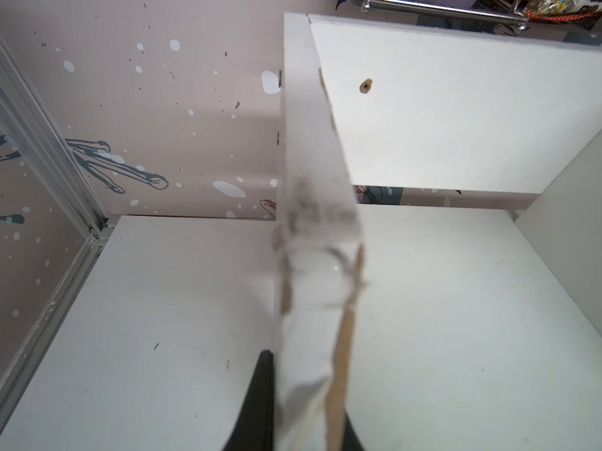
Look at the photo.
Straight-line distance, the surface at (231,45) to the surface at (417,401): 405 mm.
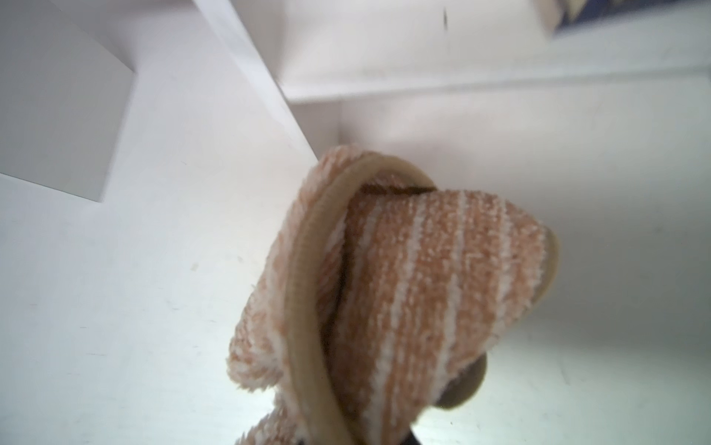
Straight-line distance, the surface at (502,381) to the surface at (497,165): 154 mm.
